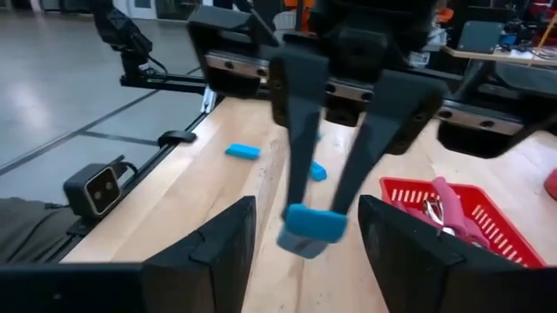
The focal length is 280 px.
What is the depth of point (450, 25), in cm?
186.7
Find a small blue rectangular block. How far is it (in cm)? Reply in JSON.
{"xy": [305, 247], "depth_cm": 10.8}
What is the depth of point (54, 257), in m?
0.272
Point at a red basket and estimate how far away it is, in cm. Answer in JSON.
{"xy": [411, 191], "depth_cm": 31.4}
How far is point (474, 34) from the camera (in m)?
1.824
